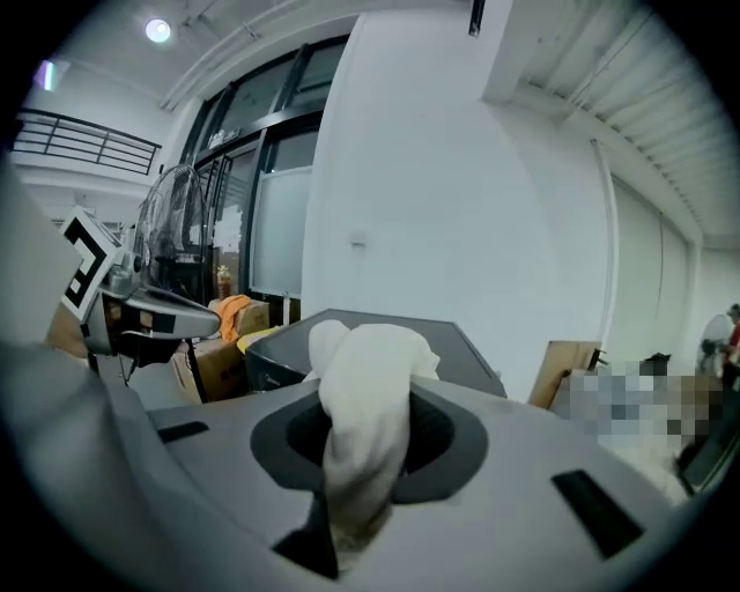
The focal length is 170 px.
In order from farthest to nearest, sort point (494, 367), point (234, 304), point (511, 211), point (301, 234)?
point (301, 234), point (234, 304), point (494, 367), point (511, 211)

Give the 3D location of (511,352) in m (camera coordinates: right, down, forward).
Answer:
(0.889, 0.392, 0.916)

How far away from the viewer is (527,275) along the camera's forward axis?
851 mm

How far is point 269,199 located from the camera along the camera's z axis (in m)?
1.51

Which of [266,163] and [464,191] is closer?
[464,191]

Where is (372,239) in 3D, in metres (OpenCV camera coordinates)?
(0.004, -0.301, 1.016)

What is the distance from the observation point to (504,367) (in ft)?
3.06

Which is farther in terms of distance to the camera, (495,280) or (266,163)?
(266,163)

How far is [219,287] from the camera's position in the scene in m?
1.24

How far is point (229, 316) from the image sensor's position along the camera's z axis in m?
1.08

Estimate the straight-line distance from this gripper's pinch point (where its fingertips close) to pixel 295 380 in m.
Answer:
0.29

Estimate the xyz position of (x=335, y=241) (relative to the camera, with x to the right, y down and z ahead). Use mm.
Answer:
(-227, -310, 1062)

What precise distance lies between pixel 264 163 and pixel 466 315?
7.801 feet

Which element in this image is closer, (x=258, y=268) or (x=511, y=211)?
(x=511, y=211)

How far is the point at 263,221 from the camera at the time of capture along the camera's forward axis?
1552 mm

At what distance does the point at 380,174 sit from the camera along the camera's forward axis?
959 mm

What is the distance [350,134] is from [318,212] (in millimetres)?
595

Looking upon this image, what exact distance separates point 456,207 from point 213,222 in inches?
103.48

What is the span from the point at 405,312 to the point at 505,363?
2.489ft

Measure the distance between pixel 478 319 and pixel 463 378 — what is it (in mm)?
767

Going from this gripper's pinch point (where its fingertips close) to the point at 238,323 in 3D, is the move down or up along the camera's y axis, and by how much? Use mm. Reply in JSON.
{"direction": "down", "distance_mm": 188}

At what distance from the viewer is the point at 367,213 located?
1.00 meters

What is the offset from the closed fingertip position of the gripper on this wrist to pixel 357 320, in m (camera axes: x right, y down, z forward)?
(-0.050, 0.066, 0.580)

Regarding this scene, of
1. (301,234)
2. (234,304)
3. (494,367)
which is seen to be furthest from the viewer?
(301,234)

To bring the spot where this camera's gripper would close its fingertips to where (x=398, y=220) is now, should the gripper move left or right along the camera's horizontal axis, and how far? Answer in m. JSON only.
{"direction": "right", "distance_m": 0.158}

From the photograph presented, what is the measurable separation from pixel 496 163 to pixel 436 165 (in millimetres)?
392

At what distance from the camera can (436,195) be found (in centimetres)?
91.2
